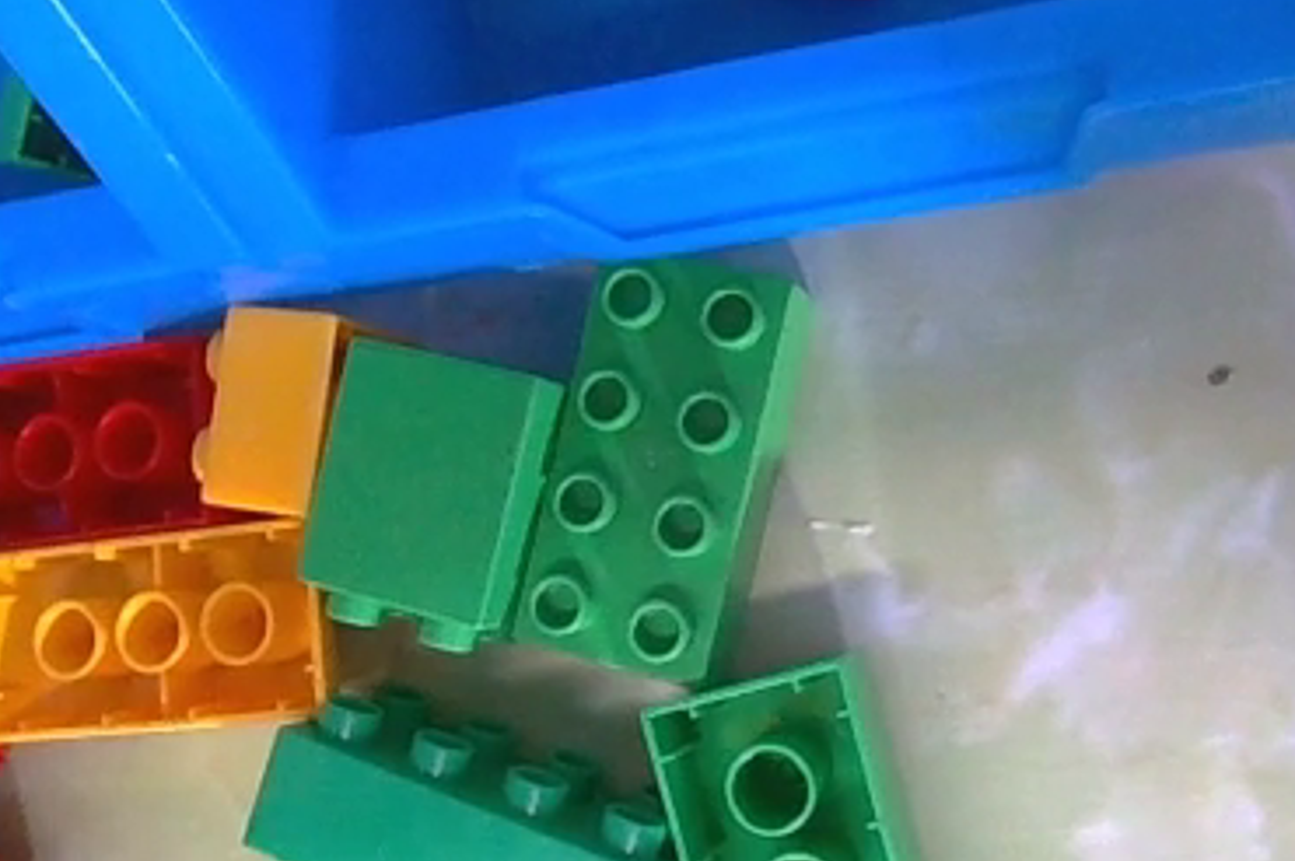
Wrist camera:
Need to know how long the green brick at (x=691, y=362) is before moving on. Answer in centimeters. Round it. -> Around 6 centimeters.
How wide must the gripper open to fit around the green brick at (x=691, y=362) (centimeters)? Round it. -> Around 3 centimeters.
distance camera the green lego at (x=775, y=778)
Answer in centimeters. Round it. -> Around 20 centimeters.
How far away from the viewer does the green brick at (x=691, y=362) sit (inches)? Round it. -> Around 8 inches.
